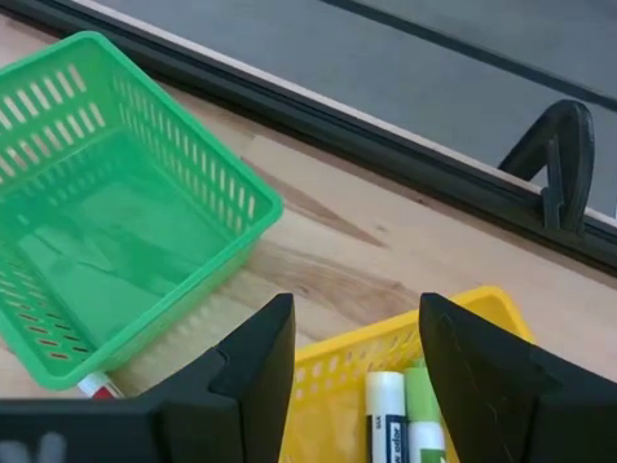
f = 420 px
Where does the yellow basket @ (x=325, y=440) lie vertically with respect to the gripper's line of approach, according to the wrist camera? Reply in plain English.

The yellow basket @ (x=325, y=440) is 10.1 centimeters down.

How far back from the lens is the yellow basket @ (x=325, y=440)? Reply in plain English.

The camera is 19.3 centimeters from the yellow basket @ (x=325, y=440).

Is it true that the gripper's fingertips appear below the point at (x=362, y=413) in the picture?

No.

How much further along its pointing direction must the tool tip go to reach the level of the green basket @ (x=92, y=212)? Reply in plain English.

It's 12.8 centimeters.

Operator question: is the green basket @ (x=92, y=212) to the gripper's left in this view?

Yes.

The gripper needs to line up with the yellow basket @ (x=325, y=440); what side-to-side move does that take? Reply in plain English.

Probably 0.7 centimeters to the left.

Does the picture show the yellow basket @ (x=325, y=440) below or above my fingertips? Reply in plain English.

The yellow basket @ (x=325, y=440) appears below the fingertips in the picture.

